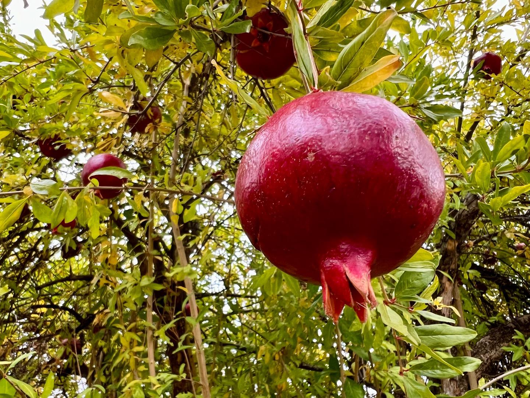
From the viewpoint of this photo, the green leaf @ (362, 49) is 272mm away.
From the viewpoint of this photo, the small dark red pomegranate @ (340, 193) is 232mm away.
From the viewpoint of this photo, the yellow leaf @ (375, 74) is 272mm away.
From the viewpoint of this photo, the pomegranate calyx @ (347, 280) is 236mm away.
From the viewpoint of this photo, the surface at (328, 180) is 232mm away.
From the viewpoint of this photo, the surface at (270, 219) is 243mm away.
